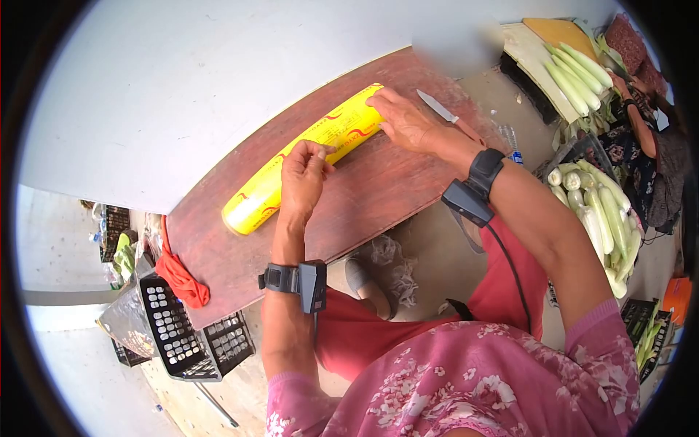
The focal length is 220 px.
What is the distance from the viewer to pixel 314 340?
301mm

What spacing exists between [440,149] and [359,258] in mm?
493

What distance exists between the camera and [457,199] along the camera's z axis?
0.26 m

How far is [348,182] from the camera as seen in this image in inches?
17.81

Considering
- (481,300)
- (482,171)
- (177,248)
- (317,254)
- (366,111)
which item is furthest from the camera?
(177,248)

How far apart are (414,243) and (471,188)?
0.46 meters

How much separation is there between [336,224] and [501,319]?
365 millimetres

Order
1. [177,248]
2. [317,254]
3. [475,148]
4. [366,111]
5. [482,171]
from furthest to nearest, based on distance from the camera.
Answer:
[177,248] > [317,254] > [366,111] > [475,148] > [482,171]

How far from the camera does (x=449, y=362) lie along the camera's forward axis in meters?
0.21

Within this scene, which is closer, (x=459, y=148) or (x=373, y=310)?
(x=459, y=148)

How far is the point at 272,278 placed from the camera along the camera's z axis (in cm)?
27.9

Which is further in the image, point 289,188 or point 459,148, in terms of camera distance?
point 289,188

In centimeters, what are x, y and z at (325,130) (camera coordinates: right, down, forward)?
(-5.8, -17.3, 38.0)

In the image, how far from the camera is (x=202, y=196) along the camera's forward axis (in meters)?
0.55

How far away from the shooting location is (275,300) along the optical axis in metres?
0.28

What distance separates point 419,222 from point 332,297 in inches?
15.20

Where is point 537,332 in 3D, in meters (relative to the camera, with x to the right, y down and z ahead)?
(0.354, 0.212, 0.293)

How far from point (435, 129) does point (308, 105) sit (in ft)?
1.18

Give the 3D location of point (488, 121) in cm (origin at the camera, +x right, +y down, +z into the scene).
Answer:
(30.0, -23.9, 41.1)

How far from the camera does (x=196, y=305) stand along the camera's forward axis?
483 mm

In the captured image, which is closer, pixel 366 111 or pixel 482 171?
pixel 482 171

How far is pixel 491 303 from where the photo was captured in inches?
12.48

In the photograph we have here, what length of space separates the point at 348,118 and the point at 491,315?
1.442ft
